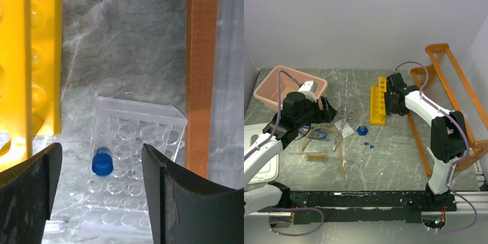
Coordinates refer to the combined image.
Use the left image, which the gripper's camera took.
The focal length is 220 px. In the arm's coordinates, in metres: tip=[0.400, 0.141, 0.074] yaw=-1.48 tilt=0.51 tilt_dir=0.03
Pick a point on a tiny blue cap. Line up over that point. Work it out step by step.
Tiny blue cap: pixel (102, 161)
Going straight down, the gripper lands at: (101, 148)
Error right in the picture ≈ 0.001 m
Error up in the picture ≈ 0.001 m
Picture right, in the arm's axes = (cos(yaw), sin(yaw)) = (cos(-1.48), sin(-1.48)) = (0.091, -0.996)
Picture up, in the arm's axes = (-sin(yaw), cos(yaw)) = (0.996, 0.091)
Move = error right × picture right + error up × picture up = 0.001 × (0.091, -0.996) + 0.001 × (0.996, 0.091) = (0.001, -0.001) m
Goal = tip + move = (0.400, 0.141) + (0.001, -0.001) = (0.401, 0.140) m
Length of the move = √(0.001² + (-0.001)²) = 0.001 m
Lined up before moving (within 0.02 m)? 0.001 < 0.02, so yes
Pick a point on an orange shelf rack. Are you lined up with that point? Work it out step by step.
Orange shelf rack: pixel (201, 76)
Going straight down, the gripper lands at: (101, 148)
Error right in the picture ≈ 0.080 m
Error up in the picture ≈ 0.041 m
Picture right, in the arm's axes = (cos(yaw), sin(yaw)) = (cos(-1.48), sin(-1.48)) = (0.091, -0.996)
Picture up, in the arm's axes = (-sin(yaw), cos(yaw)) = (0.996, 0.091)
Move = error right × picture right + error up × picture up = 0.080 × (0.091, -0.996) + 0.041 × (0.996, 0.091) = (0.048, -0.076) m
Goal = tip + move = (0.400, 0.141) + (0.048, -0.076) = (0.448, 0.065) m
Length of the move = √(0.048² + (-0.076)²) = 0.090 m
Lined up (within 0.02 m)? 0.090 ≥ 0.02, so no
